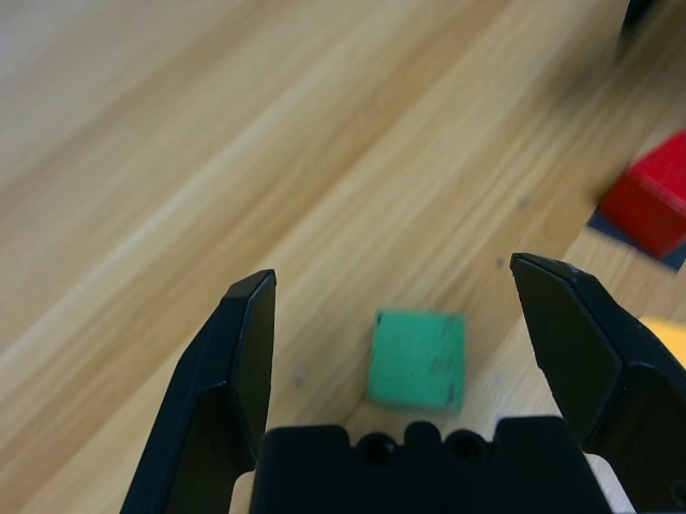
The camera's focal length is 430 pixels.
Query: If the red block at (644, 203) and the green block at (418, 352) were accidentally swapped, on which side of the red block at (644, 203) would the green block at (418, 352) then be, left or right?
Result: right
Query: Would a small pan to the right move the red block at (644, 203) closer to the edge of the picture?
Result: no
